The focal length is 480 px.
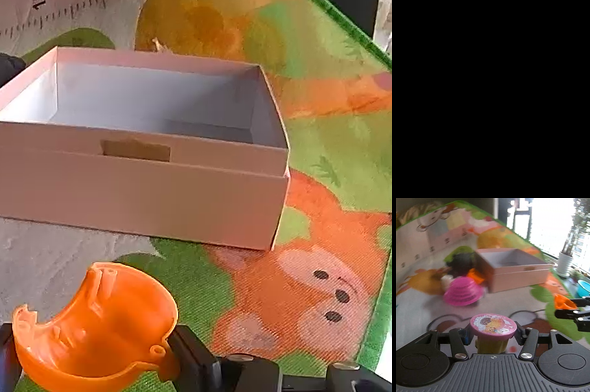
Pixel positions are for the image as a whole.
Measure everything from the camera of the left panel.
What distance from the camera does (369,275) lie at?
29.2 centimetres

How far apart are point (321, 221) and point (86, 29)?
16.43 inches

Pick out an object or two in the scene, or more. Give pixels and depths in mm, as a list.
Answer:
- orange shell (96, 344): 137 mm
- pink box (124, 166): 273 mm

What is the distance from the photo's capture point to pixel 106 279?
0.492ft

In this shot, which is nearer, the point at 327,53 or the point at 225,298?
the point at 225,298

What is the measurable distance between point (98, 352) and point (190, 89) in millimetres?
341

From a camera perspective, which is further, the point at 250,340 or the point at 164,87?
the point at 164,87

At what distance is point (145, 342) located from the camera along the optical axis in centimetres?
13.6

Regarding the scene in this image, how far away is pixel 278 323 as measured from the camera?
0.247 m

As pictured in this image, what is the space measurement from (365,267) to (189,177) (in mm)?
130

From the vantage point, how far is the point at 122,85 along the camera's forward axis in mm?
440

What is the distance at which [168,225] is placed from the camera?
291 mm

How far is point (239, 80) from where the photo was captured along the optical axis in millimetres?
438

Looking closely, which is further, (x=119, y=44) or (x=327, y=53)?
(x=119, y=44)

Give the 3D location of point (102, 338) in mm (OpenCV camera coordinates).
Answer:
(-27, 43, 138)

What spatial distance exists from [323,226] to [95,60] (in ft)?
0.826

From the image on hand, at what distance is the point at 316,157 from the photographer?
428 mm

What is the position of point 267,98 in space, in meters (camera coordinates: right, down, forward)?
(0.058, -0.075, 0.371)
